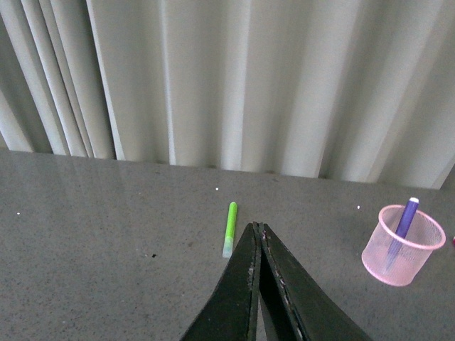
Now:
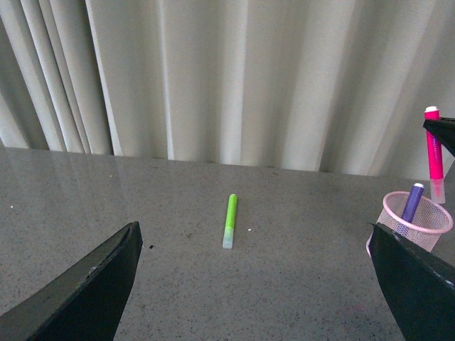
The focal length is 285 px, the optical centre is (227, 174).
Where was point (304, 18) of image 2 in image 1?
[306, 29]
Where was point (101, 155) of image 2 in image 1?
[104, 159]
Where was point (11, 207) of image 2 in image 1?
[18, 213]
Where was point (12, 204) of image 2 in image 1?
[18, 211]
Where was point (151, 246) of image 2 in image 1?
[153, 255]
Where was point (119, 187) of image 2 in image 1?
[122, 194]
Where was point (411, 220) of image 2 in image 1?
[405, 235]
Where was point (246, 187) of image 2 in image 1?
[246, 194]
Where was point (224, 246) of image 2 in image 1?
[224, 255]
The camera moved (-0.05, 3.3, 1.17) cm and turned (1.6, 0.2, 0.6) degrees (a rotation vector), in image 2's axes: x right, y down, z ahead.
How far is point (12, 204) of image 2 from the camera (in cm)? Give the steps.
Match in image 1: (18, 211)
Lens distortion: small
Corrected for the turn = (18, 211) rotated by (-1.6, -0.2, -0.6) degrees = (16, 221)
Parallax in y = 221 - 204 = 17 px
Pixels from centre = 221 - 174 = 47 px
Depth = (focal length · move down - pixels from centre · move ahead) / parallax = (285 · 3.3 - 47 · 1.17) / 17 = (940.5 - 54.99) / 17 = 885.51 / 17 = 52.1 cm
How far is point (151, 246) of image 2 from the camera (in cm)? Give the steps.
Match in image 1: (153, 255)
Lens distortion: small
Corrected for the turn = (153, 255) rotated by (-1.6, -0.2, -0.6) degrees = (152, 265)
Parallax in y = 265 - 246 = 19 px
Pixels from centre = 265 - 174 = 91 px
Depth = (focal length · move down - pixels from centre · move ahead) / parallax = (285 · 3.3 - 91 · 1.17) / 19 = (940.5 - 106.47) / 19 = 834.03 / 19 = 43.9 cm
